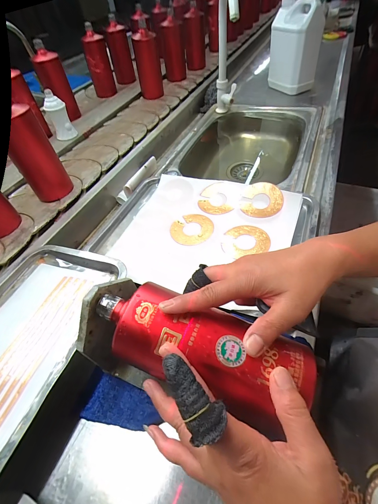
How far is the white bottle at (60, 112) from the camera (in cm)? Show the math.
Edge pixels: (46, 89), (69, 140)
Real size ≈ 16.0 cm
Size in pixels = √((69 - 46)² + (140 - 89)²) = 56 px
Focal length ≈ 250 px
Distance from the camera = focal length × real size / size in pixels = 250 × 16.0 / 56 = 71.4 cm
